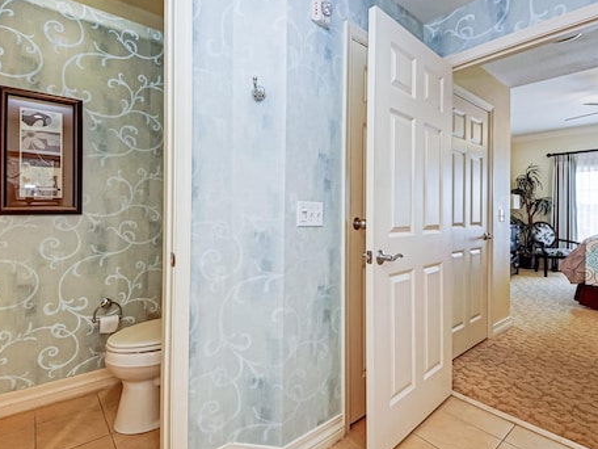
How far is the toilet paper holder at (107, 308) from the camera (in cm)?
222.3
